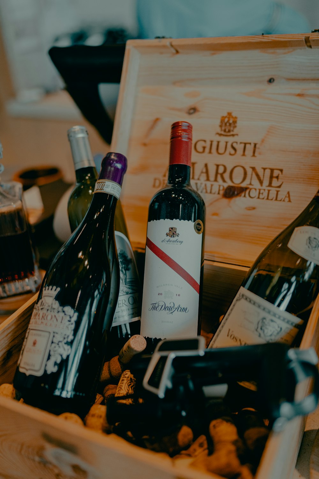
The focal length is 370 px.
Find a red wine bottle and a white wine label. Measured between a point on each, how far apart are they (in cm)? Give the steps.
Red wine bottle: pixel (74, 308), depth ~ 40.4 cm
White wine label: pixel (171, 279), depth ~ 43.7 cm
Offset in the image plane ~ 11.1 cm
Depth offset = 43.7 - 40.4 = 3.3 cm
Straight-line distance = sqrt(offset in the image plane**2 + depth offset**2) = sqrt(11.1**2 + 3.3**2) = 11.6 cm
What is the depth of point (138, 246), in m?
0.610
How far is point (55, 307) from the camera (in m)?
0.400
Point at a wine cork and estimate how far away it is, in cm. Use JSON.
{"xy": [172, 441], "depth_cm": 36.2}
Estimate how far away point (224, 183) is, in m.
0.598
